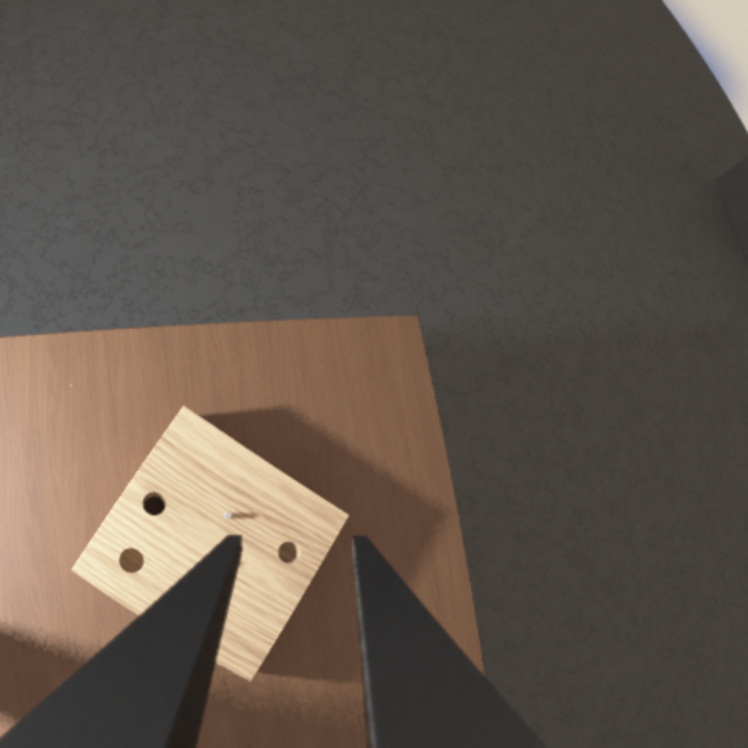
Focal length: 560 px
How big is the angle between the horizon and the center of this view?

62 degrees

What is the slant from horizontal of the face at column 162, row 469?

0 degrees

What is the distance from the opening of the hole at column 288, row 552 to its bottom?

0.021 metres

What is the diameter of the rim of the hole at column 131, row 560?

0.023 metres

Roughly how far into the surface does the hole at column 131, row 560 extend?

0.016 metres

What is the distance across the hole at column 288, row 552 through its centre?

0.021 metres

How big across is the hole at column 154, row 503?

0.022 metres

